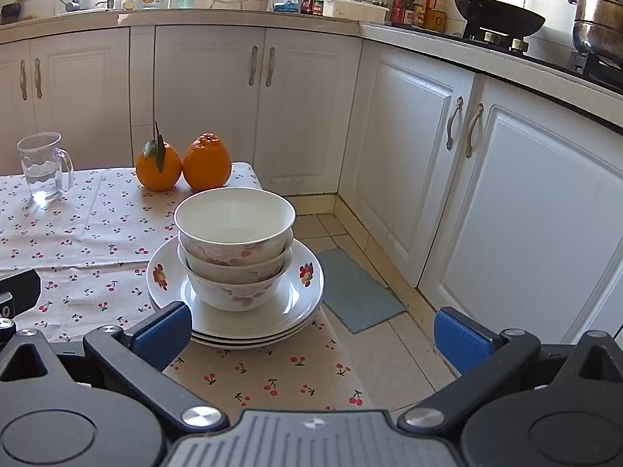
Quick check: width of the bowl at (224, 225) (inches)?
About 4.1 inches, judging by the image.

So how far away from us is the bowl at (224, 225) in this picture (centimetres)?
Estimated at 36.1 centimetres.

